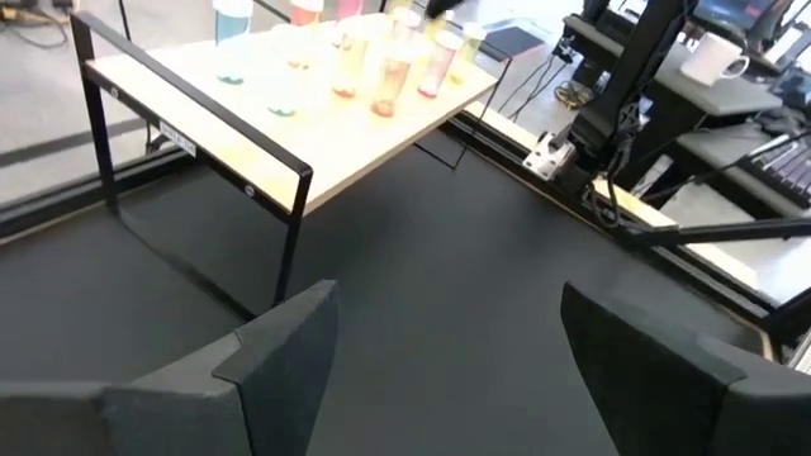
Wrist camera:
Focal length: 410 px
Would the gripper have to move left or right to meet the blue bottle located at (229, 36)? Left.
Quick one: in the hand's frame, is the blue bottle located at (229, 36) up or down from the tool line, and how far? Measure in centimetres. Up by 8.9cm.
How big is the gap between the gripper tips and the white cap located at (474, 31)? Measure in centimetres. About 44.6cm.
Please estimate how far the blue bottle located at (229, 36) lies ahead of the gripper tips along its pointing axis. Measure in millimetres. About 242mm.
